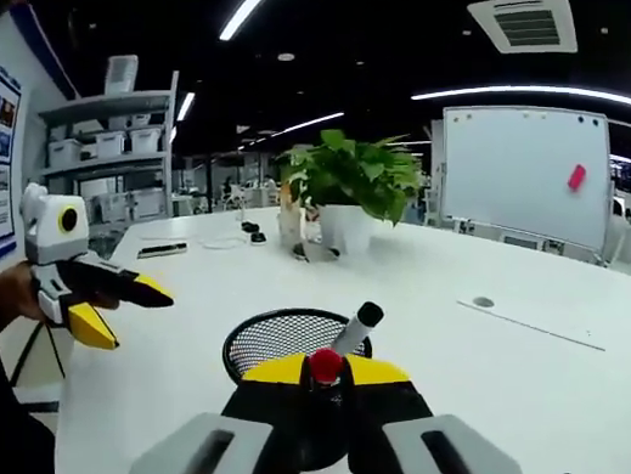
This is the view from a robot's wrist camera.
what is distance of the surface at [345, 342] to the camera
Report lengths in inches.
Answer:
5.6 in.
distance the surface at [241, 344] and the surface at [134, 366]
Report lengths in inches.
Answer:
Best guess: 7.8 in.
The surface at [241, 344] or the surface at [483, 153]: which one is nearer the camera?
Answer:
The surface at [241, 344] sits closer.
What distance is the surface at [508, 274] from the camera at? Report lengths in inches.
Answer:
The surface at [508, 274] sits about 19.4 in away.
